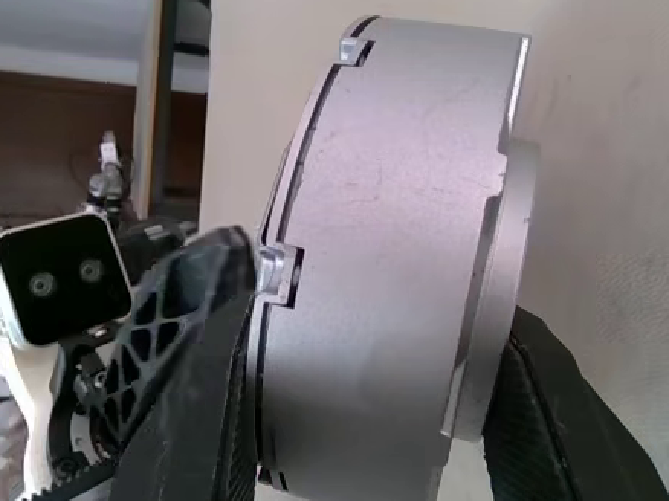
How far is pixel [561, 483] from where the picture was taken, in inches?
2.6 inches

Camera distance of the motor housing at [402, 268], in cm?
7.5 centimeters

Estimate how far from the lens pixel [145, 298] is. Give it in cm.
12.6 centimeters

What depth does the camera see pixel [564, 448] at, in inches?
2.7 inches

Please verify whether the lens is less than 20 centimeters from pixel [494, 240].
yes

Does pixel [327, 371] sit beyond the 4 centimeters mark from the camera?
yes

